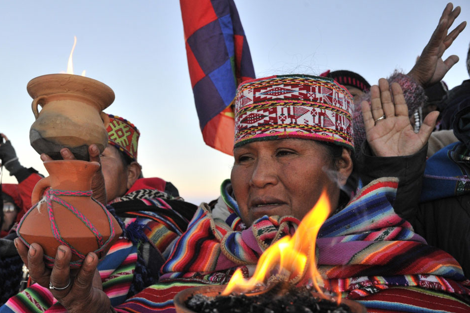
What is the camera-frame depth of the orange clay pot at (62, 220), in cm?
83.3
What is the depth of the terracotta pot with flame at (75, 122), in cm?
87.3
